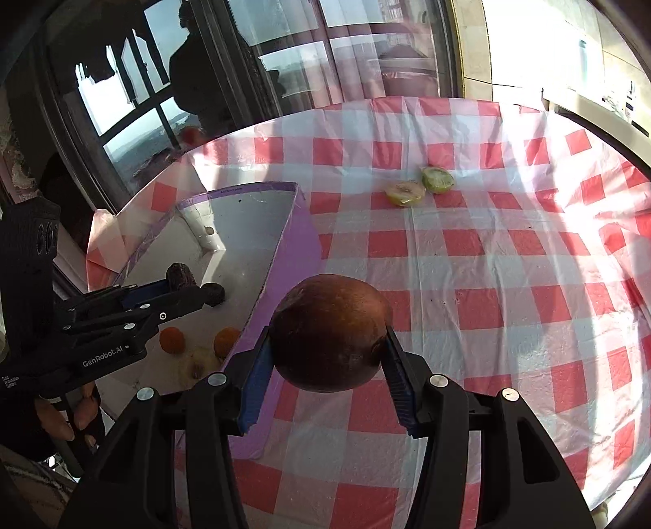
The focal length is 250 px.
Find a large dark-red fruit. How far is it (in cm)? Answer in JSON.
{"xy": [328, 326], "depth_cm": 9.6}
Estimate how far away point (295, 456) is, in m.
0.196
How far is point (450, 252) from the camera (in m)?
0.316
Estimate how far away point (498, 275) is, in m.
0.272
